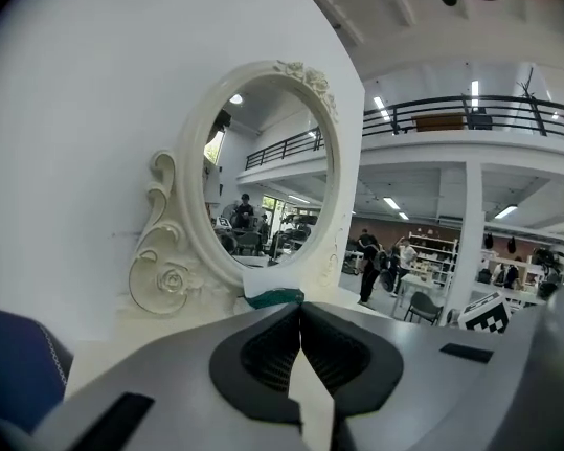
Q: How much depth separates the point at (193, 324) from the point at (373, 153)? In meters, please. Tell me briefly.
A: Close to 2.085 m.
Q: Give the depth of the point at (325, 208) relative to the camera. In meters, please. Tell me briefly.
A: Estimated at 0.556 m.
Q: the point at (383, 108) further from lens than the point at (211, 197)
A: Yes
